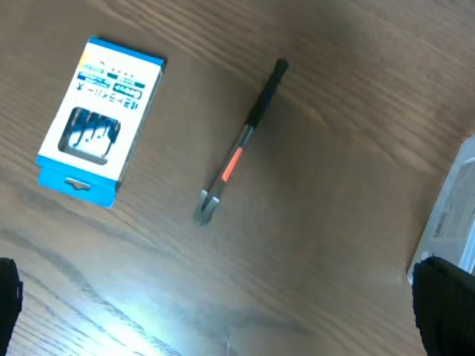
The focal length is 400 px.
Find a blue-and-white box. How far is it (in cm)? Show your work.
Position in the image: (91, 135)
Edge pixels: (69, 194), (126, 48)
Size in pixels = sqrt((126 - 69)^2 + (194 - 48)^2) = 157 px
Physical size: about 15.1 cm
Distance from the camera = focal length * physical size / size in pixels = 400 * 15.1 / 157 = 38.5 cm
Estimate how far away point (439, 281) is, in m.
0.084
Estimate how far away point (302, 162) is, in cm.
40.0
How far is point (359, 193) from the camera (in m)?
0.397
